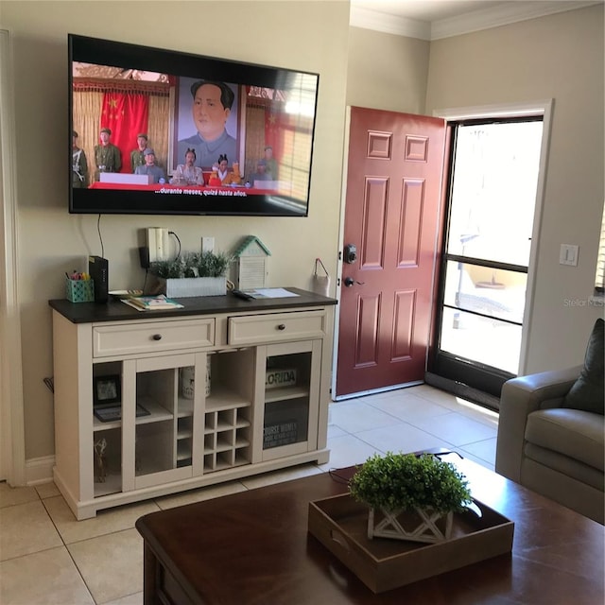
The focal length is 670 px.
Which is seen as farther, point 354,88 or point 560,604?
point 354,88

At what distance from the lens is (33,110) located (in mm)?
2848

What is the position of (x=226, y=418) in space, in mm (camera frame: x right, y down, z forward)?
(-365, 555, 3211)

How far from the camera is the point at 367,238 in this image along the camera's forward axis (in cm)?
439

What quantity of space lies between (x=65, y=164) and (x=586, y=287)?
9.13 feet

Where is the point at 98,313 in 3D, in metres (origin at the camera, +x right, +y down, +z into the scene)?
(-0.84, 0.04, 2.75)

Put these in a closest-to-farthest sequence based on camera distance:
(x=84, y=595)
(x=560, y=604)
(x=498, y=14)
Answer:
(x=560, y=604), (x=84, y=595), (x=498, y=14)

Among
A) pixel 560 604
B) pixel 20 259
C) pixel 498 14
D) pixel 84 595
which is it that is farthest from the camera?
pixel 498 14

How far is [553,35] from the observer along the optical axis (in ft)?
12.6

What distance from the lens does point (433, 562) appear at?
1.63 m

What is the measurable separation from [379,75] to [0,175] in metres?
2.58

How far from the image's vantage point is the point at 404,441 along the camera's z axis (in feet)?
12.5

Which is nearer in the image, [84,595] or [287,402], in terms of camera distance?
[84,595]

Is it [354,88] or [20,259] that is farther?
[354,88]

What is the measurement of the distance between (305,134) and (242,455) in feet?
5.43

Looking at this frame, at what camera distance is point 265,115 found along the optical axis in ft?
10.8

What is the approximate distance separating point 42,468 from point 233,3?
2385 millimetres

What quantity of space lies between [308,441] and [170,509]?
1536mm

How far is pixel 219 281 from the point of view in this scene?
3.27 m

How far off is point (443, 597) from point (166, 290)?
1974mm

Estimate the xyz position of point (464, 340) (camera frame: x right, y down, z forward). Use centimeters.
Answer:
(115, 27, 475)

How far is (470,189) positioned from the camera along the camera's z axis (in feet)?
15.1

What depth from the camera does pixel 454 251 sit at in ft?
15.6
